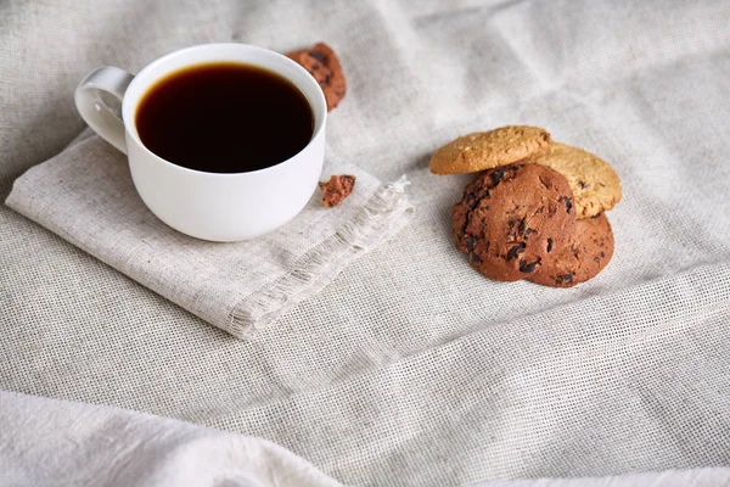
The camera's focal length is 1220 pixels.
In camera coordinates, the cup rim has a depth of 55.2 centimetres.
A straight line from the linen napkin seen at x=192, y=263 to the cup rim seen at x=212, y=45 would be 9.9 centimetres long.
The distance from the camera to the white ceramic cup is 51.6 centimetres.
